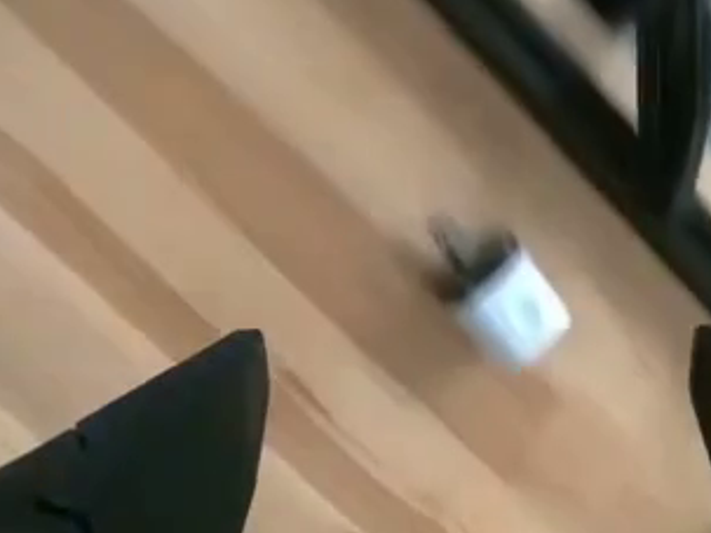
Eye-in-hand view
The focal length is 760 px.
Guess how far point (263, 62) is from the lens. About 232 mm.
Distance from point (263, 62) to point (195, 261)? About 64 mm.
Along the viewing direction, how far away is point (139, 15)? About 225 mm.
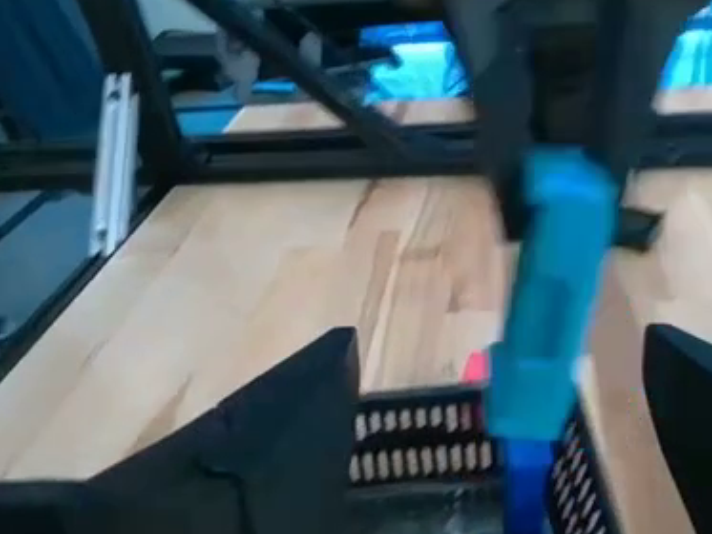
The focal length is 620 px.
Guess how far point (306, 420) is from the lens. About 78 mm.
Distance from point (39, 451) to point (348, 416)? About 319 mm.
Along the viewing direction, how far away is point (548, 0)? About 128 mm.
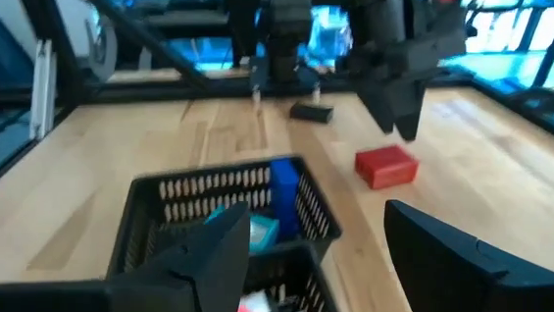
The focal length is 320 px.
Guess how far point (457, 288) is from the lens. About 66 mm.
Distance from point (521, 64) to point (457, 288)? About 4159 mm.
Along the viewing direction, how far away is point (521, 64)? About 3201 mm.
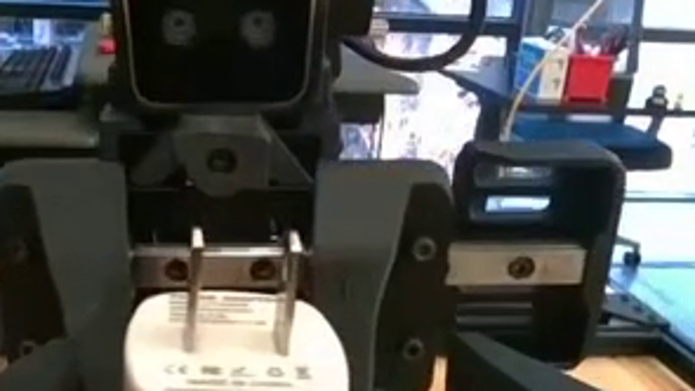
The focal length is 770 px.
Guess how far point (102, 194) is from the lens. About 143 mm.
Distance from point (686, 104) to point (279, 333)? About 2589 mm.
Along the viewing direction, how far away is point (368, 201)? About 149 mm.
